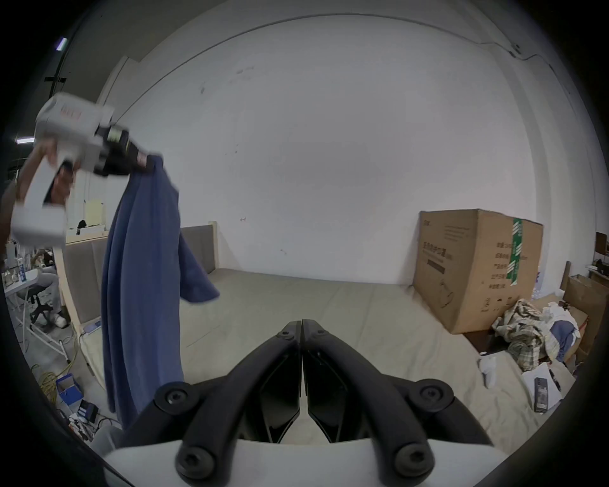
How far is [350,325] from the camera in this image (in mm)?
660

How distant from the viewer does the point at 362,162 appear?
104.8 cm

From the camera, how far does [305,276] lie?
1.27 metres

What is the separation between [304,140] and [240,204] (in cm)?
66.8

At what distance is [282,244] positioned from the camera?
126.7 centimetres

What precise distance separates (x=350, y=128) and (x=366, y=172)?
33.3 cm

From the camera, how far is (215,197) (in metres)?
1.35

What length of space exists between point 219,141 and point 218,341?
4.895 ft

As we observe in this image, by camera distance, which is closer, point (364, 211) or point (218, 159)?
point (364, 211)

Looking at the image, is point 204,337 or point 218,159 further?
point 218,159

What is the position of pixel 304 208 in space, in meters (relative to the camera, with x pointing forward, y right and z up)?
(1.190, 0.000, 0.238)

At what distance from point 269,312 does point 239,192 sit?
94.4cm

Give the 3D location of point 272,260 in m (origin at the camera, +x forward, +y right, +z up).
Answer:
(1.303, -0.232, -0.118)

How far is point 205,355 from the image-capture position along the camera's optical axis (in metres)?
0.44

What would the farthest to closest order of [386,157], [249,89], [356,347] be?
[249,89]
[386,157]
[356,347]

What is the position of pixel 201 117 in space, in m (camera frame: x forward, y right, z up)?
(1.287, -1.007, 1.233)

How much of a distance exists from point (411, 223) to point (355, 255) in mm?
436

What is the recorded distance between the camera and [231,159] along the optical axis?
4.158ft

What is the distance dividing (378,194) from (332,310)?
762 millimetres

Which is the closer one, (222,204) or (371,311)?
(371,311)

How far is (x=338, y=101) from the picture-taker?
100.3 cm

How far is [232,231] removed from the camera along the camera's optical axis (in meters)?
1.35

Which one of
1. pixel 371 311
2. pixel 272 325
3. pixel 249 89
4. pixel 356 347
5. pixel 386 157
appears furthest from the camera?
pixel 249 89
